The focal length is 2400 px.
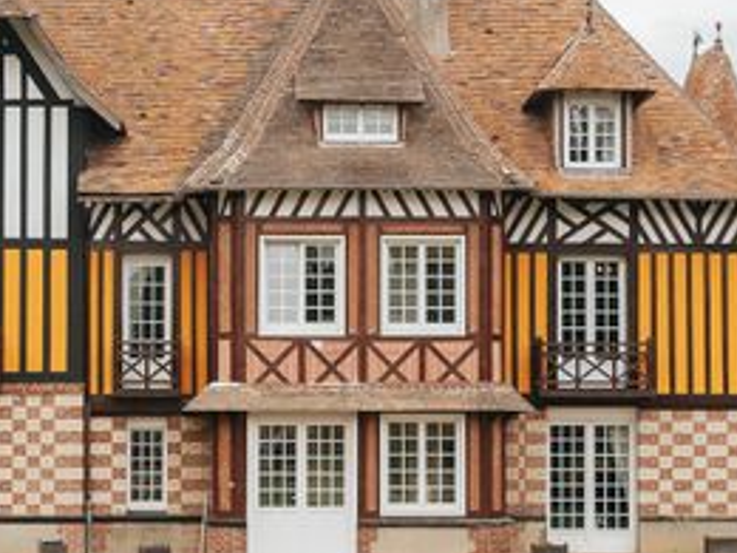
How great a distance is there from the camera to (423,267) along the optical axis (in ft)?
113

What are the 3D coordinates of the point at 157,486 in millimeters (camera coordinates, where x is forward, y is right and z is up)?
(35633, -3141, -3119)

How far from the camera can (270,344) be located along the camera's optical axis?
34.1 metres

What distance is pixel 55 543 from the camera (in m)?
34.6

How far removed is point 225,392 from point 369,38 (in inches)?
221

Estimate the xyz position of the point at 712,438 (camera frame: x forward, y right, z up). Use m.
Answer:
(36.36, 5.19, -2.43)

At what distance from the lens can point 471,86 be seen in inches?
1479

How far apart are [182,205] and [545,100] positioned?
5868 millimetres

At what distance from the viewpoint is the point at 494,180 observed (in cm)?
3390

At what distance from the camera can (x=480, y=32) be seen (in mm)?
38516

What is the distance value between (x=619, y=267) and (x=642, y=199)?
1.08 metres

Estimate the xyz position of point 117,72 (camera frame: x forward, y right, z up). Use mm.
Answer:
(37282, -3916, 3186)

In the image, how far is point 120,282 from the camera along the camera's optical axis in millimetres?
35439

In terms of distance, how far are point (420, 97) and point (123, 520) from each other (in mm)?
7643

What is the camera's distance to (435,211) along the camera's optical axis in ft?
113

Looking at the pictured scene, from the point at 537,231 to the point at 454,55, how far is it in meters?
3.66

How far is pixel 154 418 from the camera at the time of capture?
117 ft

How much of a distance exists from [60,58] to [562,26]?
27.8ft
